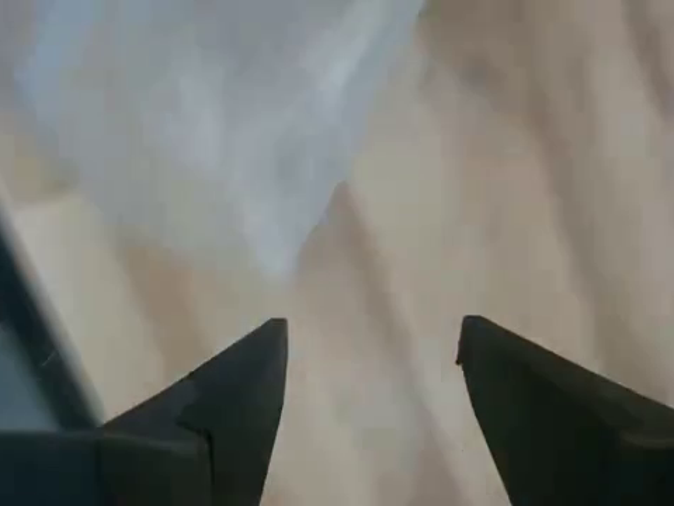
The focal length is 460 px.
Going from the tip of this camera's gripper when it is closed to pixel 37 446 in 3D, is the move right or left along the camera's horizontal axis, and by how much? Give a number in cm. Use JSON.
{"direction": "left", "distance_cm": 3.1}

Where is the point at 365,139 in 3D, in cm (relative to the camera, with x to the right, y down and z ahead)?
(1.2, -4.9, 19.7)

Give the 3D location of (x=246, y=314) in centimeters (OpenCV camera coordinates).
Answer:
(-3.9, 2.6, 19.7)

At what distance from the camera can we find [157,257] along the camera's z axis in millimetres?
190

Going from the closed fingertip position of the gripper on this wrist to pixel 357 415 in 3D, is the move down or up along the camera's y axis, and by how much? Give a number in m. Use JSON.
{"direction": "down", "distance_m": 0.055}

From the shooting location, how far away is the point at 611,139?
21.1cm

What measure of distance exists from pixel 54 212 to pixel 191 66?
8.2 centimetres

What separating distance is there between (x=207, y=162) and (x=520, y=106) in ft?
0.457

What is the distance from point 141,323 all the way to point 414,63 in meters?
0.162

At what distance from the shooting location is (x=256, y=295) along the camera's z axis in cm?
19.7

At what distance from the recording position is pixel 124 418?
6.0cm

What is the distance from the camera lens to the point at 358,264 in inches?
7.93

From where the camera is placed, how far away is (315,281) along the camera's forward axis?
0.200m

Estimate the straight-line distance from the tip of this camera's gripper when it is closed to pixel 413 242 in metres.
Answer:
0.100

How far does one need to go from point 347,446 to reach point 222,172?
0.134 m

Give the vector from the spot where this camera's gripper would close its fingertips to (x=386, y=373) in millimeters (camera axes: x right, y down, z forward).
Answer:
(14, 36, 98)

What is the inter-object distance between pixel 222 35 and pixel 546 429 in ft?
0.596

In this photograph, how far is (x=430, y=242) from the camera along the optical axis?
0.204 meters

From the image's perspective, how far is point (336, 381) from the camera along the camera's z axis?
0.205 metres

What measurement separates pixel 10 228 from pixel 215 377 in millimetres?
162

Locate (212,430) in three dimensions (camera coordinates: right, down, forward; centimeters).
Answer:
(-1.6, 2.2, 5.7)

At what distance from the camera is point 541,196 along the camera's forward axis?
0.209 m
